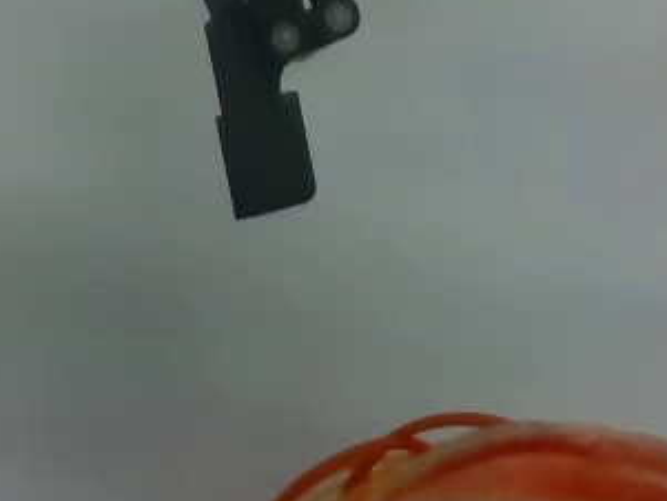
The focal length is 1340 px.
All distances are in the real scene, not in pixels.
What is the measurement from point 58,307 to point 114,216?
0.031 meters

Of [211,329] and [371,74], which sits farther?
[371,74]

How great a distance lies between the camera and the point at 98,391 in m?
0.323

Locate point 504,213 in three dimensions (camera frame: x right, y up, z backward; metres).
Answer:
(0.047, 0.010, -0.376)

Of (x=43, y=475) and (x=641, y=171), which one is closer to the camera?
(x=43, y=475)

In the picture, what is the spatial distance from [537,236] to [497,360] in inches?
1.67

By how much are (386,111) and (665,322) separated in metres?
0.097

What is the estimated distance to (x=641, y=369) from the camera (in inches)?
14.03

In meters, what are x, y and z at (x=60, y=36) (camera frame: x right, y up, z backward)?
(-0.077, 0.061, -0.380)

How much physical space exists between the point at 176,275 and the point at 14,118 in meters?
0.065

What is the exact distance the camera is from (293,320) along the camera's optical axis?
34.5 cm

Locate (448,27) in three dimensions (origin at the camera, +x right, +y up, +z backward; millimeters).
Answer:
(34, 67, -409)

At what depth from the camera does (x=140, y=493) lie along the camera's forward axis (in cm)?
31.1

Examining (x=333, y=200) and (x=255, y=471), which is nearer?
(x=255, y=471)

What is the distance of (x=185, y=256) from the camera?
349 millimetres

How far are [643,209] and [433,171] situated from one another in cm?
6.0

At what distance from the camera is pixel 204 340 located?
0.336 m

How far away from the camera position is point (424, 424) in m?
0.284

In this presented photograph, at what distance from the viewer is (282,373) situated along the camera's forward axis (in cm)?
33.5

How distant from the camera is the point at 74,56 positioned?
0.377 meters

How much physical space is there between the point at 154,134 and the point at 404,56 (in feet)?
0.265
